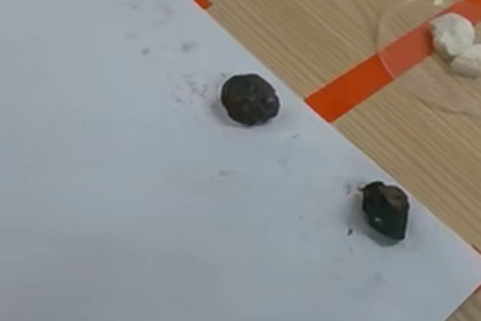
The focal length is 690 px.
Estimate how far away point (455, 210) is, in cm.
35.1
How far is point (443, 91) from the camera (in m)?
0.391
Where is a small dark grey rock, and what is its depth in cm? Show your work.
Pixel: (250, 100)
Endpoints: (235, 76), (263, 122)
Size in pixels = sqrt((263 - 235)^2 + (122 - 76)^2) = 54 px
Actual size ≈ 2.7 cm
Depth = focal length * actual size / size in pixels = 690 * 2.7 / 54 = 34.5 cm
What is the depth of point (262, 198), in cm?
33.6
